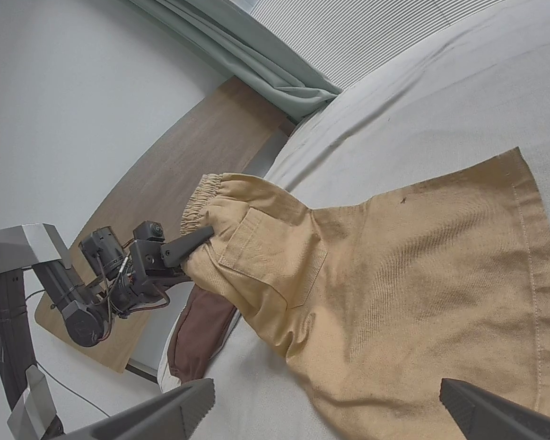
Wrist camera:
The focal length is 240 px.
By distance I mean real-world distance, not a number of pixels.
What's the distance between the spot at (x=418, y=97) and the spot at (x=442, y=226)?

15.3 inches

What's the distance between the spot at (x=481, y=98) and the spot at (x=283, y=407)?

19.3 inches

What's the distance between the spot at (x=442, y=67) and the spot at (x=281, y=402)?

27.9 inches

